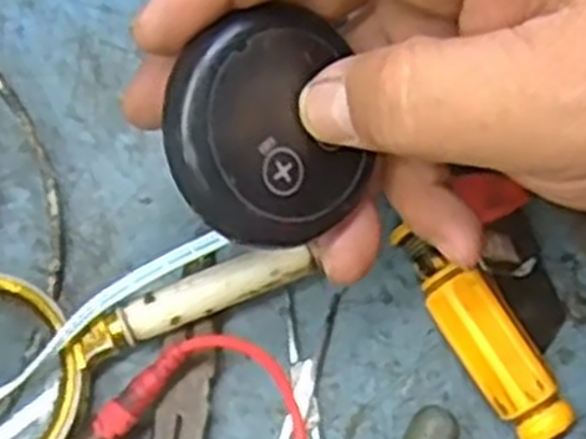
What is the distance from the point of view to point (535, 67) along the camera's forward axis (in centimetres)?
20.5

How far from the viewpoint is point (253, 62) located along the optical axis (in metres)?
0.231

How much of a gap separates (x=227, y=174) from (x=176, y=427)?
104 mm

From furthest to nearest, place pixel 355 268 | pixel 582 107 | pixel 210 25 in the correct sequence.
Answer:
pixel 355 268
pixel 210 25
pixel 582 107

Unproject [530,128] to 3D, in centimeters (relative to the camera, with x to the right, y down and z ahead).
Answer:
(4.9, -1.9, 20.6)

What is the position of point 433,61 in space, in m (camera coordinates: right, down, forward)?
(0.030, -0.034, 0.213)

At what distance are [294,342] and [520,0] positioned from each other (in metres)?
0.143

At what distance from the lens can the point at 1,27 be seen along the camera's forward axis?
0.345m

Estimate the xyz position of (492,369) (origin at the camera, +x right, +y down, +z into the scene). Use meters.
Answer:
(0.060, 0.046, 0.304)

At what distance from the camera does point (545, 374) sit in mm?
300

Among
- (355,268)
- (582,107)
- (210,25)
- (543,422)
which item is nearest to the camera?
(582,107)

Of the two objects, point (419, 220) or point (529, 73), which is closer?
point (529, 73)

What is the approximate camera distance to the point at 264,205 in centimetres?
23.3

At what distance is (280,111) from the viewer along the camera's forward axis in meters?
0.237

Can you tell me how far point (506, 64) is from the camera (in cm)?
20.7

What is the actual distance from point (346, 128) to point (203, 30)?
40 millimetres

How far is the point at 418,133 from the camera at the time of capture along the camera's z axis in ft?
0.706

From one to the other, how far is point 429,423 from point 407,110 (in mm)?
118

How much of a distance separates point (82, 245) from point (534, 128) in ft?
0.560

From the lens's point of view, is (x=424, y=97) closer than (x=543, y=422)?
Yes

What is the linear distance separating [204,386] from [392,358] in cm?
6.2

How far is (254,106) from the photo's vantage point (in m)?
0.232

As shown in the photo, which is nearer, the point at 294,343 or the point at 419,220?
the point at 419,220
